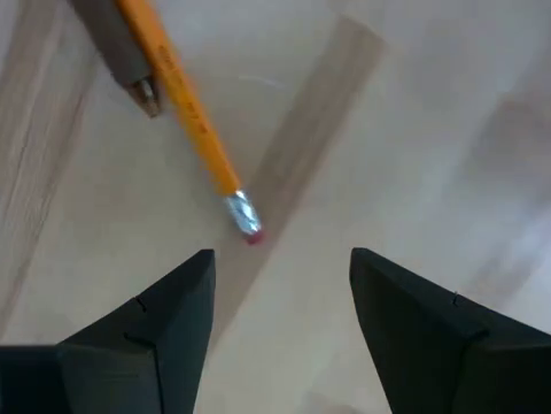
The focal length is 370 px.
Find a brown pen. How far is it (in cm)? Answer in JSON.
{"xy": [115, 41], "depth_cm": 10.2}
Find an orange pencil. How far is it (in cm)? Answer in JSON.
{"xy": [140, 16], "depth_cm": 10.1}
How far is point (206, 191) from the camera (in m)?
0.12
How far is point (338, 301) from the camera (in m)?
0.14
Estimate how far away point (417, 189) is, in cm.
13.2
